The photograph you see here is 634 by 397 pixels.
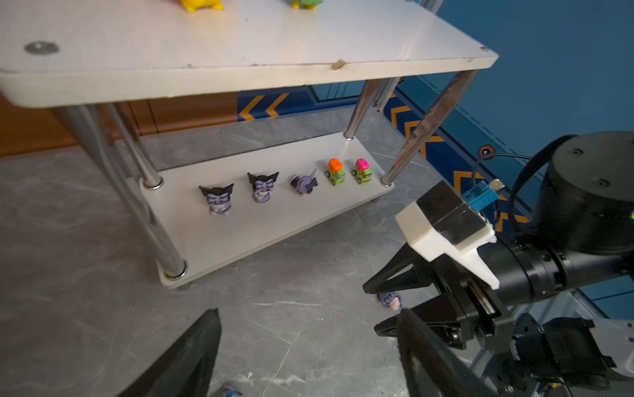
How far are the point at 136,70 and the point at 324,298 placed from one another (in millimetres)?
405

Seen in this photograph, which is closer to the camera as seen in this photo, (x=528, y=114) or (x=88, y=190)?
(x=88, y=190)

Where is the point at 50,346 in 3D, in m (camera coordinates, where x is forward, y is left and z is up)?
(0.293, 0.345, -0.189)

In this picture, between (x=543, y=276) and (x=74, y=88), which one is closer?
(x=74, y=88)

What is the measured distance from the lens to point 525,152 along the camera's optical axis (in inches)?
23.80

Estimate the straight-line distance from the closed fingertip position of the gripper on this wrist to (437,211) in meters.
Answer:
0.11

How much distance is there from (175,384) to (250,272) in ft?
1.20

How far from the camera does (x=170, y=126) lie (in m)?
0.57

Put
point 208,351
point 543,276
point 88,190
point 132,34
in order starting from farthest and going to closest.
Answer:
point 88,190
point 543,276
point 132,34
point 208,351

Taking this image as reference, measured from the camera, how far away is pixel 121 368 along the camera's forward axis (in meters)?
0.30

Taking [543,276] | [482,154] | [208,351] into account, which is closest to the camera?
[208,351]

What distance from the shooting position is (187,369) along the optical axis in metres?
0.07

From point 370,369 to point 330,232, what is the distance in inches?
9.54

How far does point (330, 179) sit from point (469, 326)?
14.22 inches

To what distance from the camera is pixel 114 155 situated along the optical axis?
0.484 ft

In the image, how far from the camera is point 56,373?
0.28 m

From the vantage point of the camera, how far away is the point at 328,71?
180 mm

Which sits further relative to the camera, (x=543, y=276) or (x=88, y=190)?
(x=88, y=190)

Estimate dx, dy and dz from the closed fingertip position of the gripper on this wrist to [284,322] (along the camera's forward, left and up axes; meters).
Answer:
(0.284, 0.044, -0.154)

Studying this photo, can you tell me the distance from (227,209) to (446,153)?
2.477ft

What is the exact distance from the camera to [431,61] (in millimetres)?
242

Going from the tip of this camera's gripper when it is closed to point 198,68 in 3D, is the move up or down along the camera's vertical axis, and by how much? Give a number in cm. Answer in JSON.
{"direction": "up", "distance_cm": 12.0}

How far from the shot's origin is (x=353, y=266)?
470mm

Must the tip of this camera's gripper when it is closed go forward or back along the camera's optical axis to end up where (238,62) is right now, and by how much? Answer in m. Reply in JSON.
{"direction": "forward", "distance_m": 0.049}

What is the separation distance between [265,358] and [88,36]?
0.39m

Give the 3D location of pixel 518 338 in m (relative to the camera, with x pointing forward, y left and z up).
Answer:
(0.448, -0.421, -0.271)

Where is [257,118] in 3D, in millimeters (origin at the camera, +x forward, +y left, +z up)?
(688, 165, 220)
